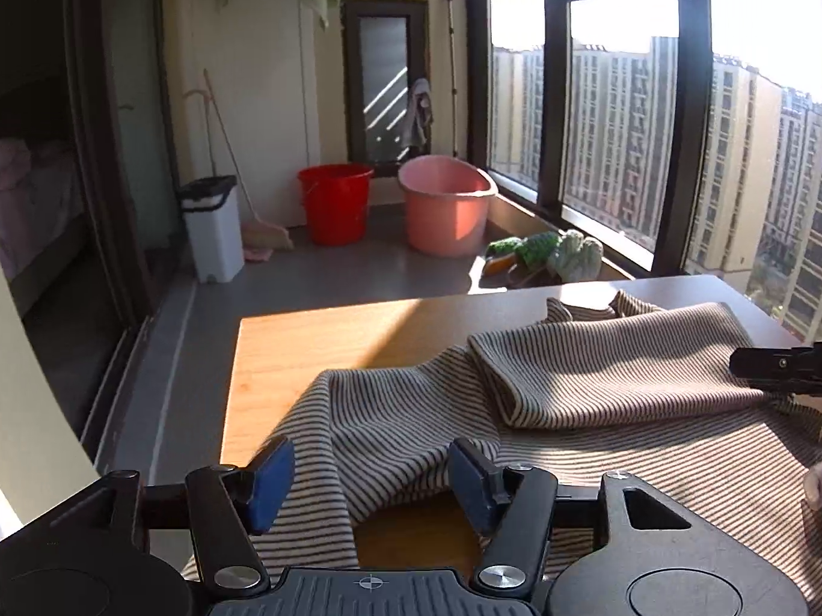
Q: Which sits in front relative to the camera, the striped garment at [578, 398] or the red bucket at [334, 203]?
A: The striped garment
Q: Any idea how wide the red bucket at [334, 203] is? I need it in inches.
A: 11.4in
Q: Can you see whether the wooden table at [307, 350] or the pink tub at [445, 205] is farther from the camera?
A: The pink tub
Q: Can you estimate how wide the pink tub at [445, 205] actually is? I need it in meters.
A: 0.361m
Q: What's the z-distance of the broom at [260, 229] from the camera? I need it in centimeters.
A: 189.2cm
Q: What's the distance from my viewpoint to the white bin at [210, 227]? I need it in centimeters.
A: 156.2cm
